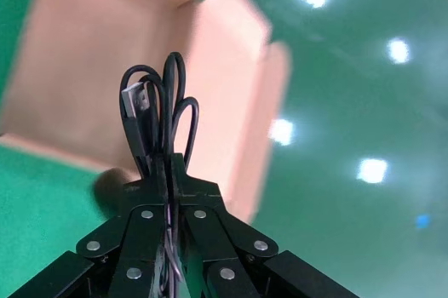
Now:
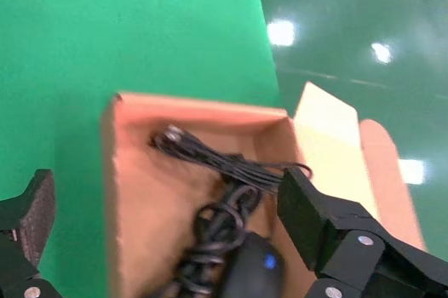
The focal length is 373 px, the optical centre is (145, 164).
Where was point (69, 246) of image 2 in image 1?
out of view
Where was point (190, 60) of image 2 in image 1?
out of view
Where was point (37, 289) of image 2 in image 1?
on the gripper
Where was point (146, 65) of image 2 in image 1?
out of view
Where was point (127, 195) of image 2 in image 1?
[52, 2]
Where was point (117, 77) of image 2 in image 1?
out of view
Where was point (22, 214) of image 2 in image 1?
on the gripper
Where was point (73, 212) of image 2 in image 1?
out of view
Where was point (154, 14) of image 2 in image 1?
out of view
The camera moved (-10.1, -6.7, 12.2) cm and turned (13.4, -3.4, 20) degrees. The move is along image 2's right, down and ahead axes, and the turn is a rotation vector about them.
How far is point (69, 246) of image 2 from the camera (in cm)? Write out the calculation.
In image 1: out of view, so can't triangulate
Depth: about 29.2 cm
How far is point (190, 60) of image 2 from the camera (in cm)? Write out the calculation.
In image 1: out of view, so can't triangulate
Depth: about 39.9 cm
